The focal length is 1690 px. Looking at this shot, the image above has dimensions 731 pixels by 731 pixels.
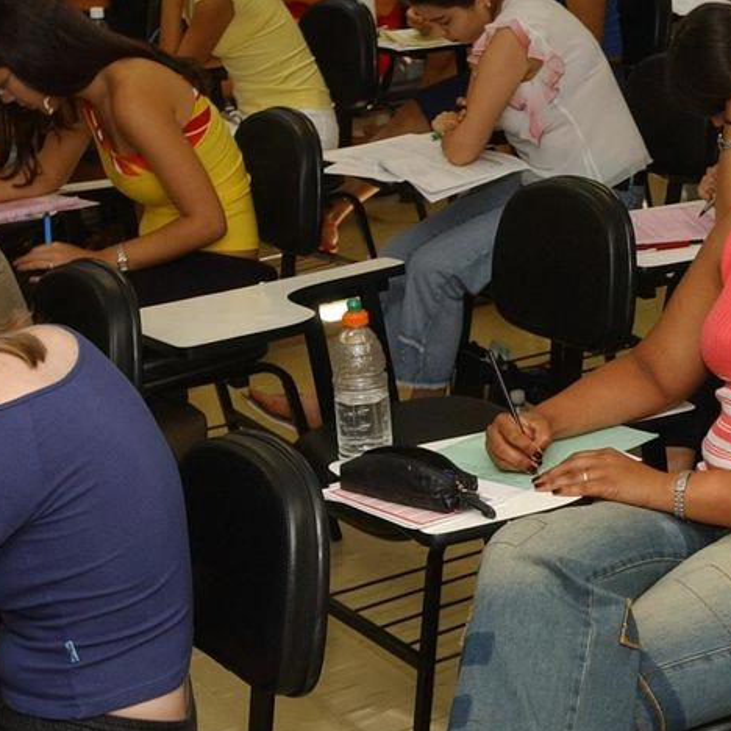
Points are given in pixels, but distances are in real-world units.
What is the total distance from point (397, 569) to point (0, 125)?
1.49 metres

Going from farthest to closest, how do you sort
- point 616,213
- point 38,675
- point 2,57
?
point 2,57 > point 616,213 > point 38,675

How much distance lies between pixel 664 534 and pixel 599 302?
0.78 m

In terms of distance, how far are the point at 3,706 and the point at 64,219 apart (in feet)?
7.94

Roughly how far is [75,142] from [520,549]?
2393 mm

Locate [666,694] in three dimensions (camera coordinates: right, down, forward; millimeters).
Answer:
(354, 388, 1992)

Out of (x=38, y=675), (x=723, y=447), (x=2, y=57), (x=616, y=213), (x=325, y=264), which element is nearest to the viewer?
(x=38, y=675)

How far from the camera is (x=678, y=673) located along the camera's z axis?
200 cm

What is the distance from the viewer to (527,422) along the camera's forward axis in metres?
2.40

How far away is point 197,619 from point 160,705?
187mm

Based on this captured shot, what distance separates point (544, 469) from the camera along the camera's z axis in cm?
235

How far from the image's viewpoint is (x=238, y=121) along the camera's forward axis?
5168 mm

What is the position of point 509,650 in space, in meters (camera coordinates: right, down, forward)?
(0.17, 0.34, 1.99)

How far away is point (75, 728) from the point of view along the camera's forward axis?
1.81 m

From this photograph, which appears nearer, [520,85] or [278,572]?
[278,572]

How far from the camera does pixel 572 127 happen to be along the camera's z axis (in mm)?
3862

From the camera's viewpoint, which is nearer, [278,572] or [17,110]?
[278,572]

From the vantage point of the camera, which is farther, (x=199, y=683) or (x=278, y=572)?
(x=199, y=683)

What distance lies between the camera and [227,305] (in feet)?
10.7

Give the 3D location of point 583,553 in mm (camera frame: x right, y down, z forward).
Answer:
(271, 234, 2105)

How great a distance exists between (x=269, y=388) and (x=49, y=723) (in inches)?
116

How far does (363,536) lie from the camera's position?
12.2 ft

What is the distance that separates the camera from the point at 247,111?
519 cm
